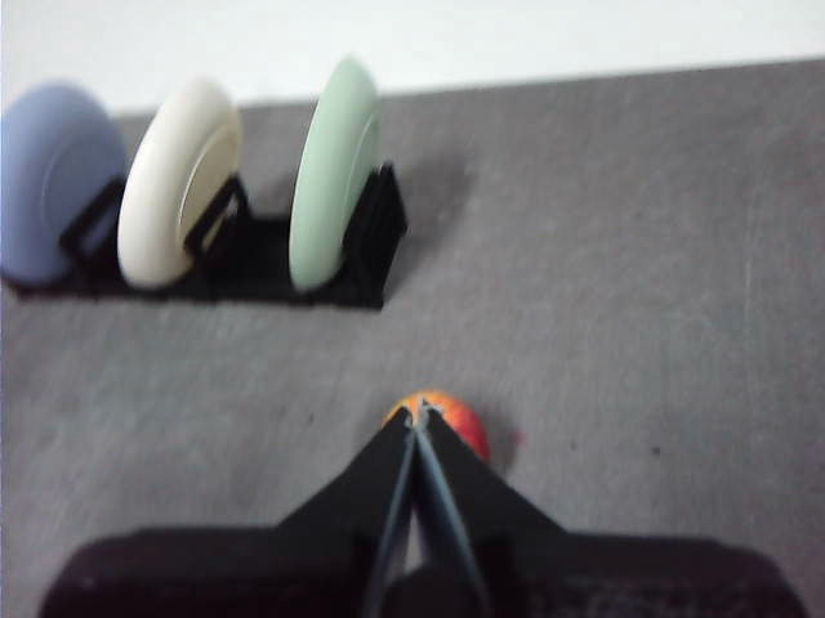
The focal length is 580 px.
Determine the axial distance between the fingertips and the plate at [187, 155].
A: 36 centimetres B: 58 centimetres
A
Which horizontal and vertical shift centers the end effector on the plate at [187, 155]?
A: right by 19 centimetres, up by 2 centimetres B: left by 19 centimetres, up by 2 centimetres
B
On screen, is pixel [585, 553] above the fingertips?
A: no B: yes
A
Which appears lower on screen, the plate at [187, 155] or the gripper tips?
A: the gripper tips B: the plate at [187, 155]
A
